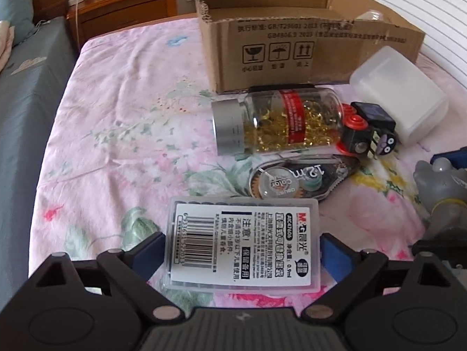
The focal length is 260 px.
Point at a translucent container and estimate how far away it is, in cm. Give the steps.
Location: (273, 120)
Opposite edges: (275, 90), (280, 151)
Size in pixels = √((280 - 275)² + (151 - 90)²) = 61 px
True size ≈ 4.3 cm
Depth = focal length × true size / size in pixels = 260 × 4.3 / 61 = 18.3 cm
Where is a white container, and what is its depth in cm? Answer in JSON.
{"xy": [388, 81], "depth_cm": 20.0}
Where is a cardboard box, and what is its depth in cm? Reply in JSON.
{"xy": [267, 29], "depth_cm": 19.4}
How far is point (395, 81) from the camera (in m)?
0.195
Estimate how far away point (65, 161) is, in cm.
19.3
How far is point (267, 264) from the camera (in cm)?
13.0
